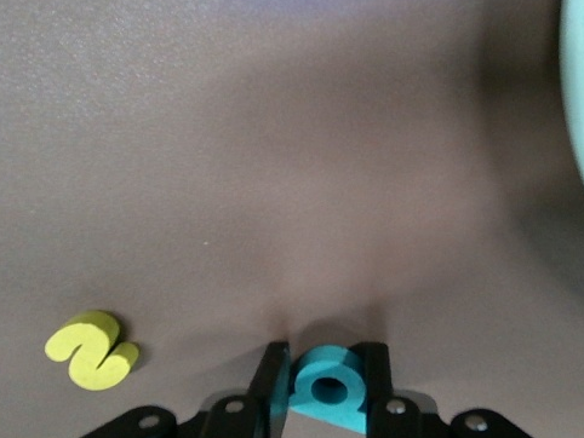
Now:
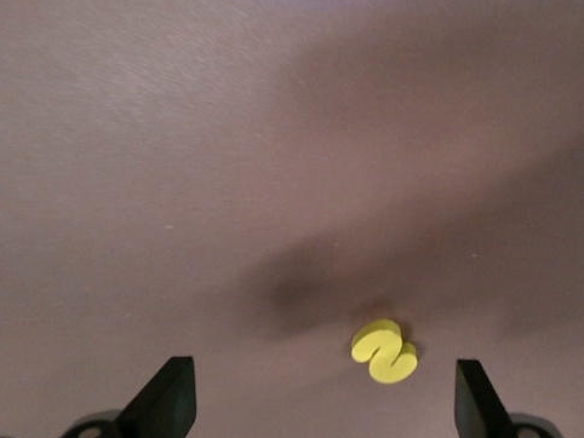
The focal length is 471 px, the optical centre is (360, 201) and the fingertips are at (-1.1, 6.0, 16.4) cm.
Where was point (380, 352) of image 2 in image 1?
[82, 350]
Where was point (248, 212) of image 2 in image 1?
out of view
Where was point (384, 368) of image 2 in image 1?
[88, 371]
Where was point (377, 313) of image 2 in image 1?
[88, 303]
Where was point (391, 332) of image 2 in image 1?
[97, 327]
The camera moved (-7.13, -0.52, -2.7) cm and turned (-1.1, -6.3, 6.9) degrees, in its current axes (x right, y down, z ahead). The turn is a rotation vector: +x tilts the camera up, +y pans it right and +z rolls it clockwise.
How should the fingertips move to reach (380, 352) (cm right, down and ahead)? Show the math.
In image 1: (82, 350)
Lens distortion: small
Corrected for the turn = (82, 350) rotated by (1.1, 6.3, -6.9) degrees = (167, 360)
Parallax in x = 167 − 380 = -213 px
Pixels from centre = 167 − 360 = -193 px
Depth = (focal length × move right − pixels from centre × move ahead) / parallax = (471 × (-7.13) − (-193) × (-2.7)) / (-213) = (-3358.23 − 521.1) / (-213) = -3879.33 / (-213) = 18.2 cm
Right of the camera = (x − centre x) × depth / focal length = (380 − 360) × 18.2 / 471 = 0.8 cm
Down from the camera = (y − centre y) × depth / focal length = (352 − 201) × 18.2 / 471 = 5.8 cm
Offset = (right, down, depth) − fingertips = (0.8, 5.8, 18.2) − (-1.1, 6.0, 16.4) = (1.9, -0.2, 1.8) cm
Between the fingers? no
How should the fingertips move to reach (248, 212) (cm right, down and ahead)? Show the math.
In image 1: out of view, so can't triangulate
Depth by eye ≈ 17.1 cm
Right of the camera = (x − centre x) × depth / focal length = (248 − 360) × 17.1 / 471 = -4.1 cm
Down from the camera = (y − centre y) × depth / focal length = (212 − 201) × 17.1 / 471 = 0.4 cm
Offset = (right, down, depth) − fingertips = (-4.1, 0.4, 17.1) − (-1.1, 6.0, 16.4) = (-3.0, -5.6, 0.7) cm
Between the fingers? no
